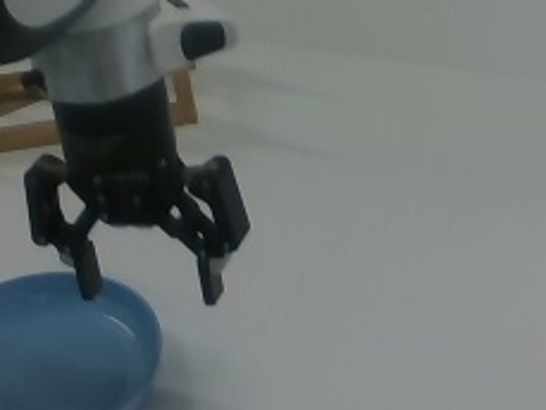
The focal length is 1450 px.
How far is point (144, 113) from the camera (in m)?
0.908
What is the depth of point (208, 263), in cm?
96.0
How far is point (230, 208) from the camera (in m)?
0.939
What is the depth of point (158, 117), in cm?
92.0
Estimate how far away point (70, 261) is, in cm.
99.6
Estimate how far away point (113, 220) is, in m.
0.963
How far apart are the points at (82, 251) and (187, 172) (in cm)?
11.1
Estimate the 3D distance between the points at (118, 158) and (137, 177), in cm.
3.5
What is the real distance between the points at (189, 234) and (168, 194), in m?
0.031
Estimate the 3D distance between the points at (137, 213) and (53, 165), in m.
0.069
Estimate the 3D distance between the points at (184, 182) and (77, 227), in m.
0.085
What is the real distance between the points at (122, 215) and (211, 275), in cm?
7.1
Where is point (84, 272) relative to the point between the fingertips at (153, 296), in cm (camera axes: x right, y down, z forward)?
-4.7, -1.7, -0.1
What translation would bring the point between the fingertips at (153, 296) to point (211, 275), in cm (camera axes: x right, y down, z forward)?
4.1, -1.8, -3.3
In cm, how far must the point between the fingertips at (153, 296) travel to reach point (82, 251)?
5.8
